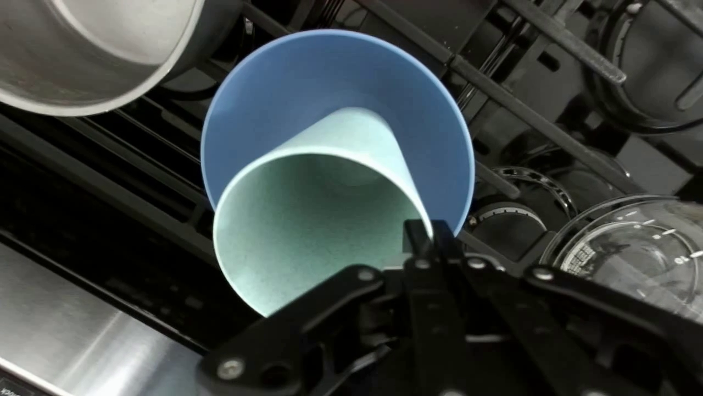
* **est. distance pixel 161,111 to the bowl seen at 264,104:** 109 mm
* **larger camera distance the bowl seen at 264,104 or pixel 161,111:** pixel 161,111
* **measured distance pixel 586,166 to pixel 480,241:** 94 mm
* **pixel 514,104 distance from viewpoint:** 280 mm
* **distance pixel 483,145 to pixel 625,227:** 114 mm
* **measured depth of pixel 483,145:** 326 mm
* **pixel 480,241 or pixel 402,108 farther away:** pixel 480,241
